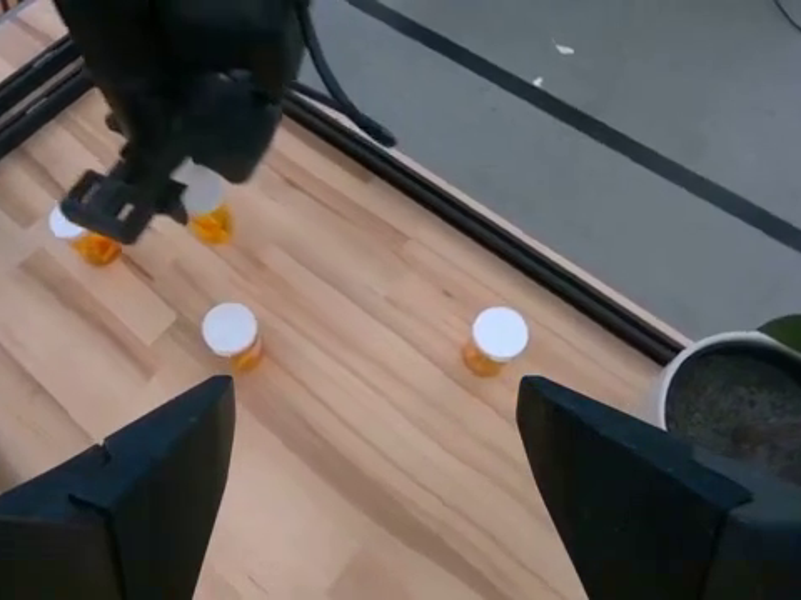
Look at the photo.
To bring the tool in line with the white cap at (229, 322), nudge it left.
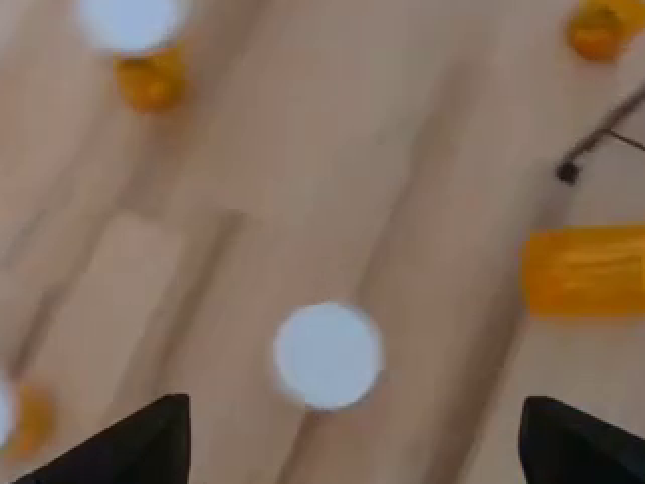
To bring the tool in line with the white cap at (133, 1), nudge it left.
